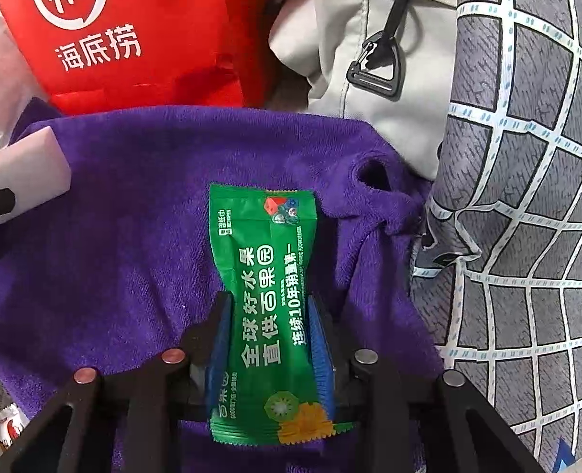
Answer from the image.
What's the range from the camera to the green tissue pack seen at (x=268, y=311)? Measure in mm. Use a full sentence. The estimated depth of the green tissue pack seen at (x=268, y=311) from the camera is 112 millimetres.
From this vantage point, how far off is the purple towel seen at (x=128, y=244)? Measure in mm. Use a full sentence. Relative to the camera, the purple towel seen at (x=128, y=244) sits at a depth of 167 millimetres.
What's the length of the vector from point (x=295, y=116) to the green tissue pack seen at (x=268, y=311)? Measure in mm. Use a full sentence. The vector from point (x=295, y=116) to the green tissue pack seen at (x=268, y=311) has a length of 122 millimetres.
